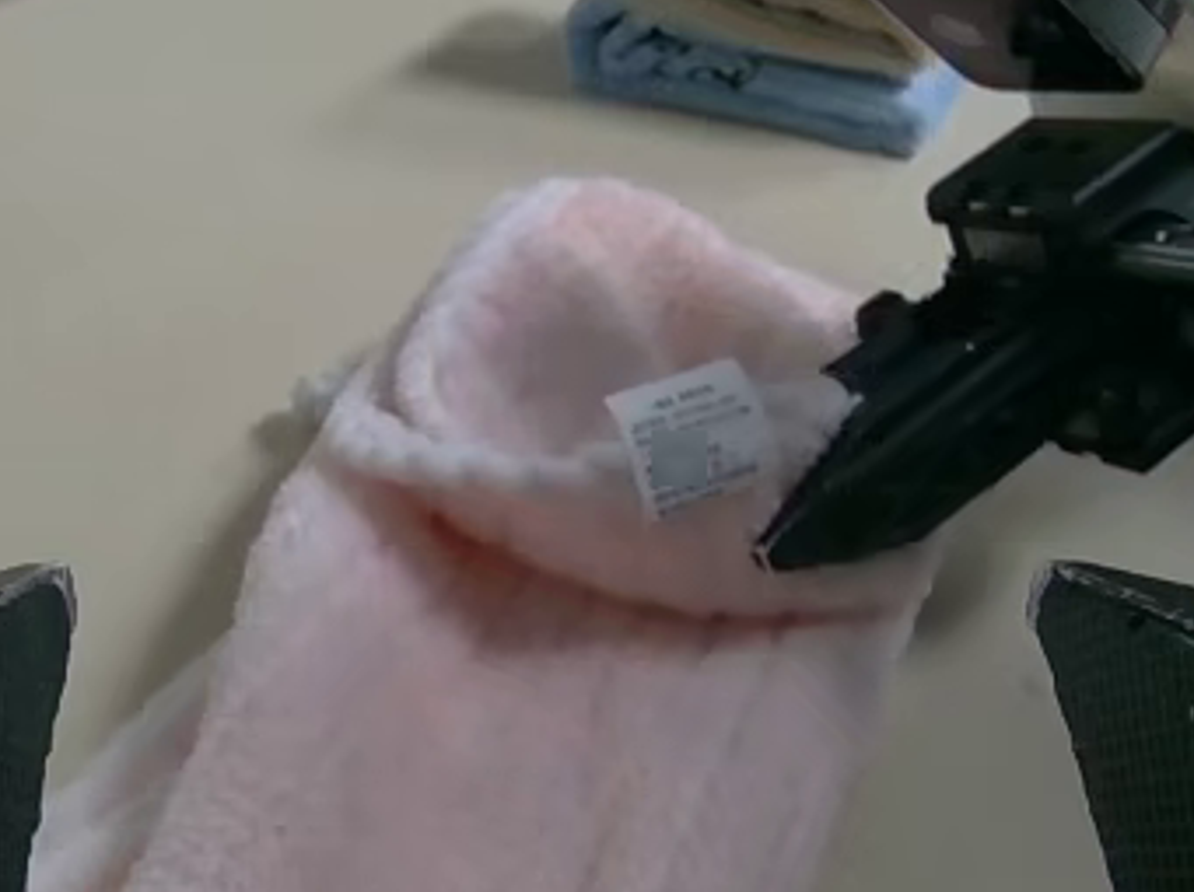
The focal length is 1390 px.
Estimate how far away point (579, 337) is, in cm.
28.7
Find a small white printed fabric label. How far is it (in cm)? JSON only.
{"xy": [695, 432], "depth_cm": 25.5}
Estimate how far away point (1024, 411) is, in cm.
25.3
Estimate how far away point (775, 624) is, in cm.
26.4
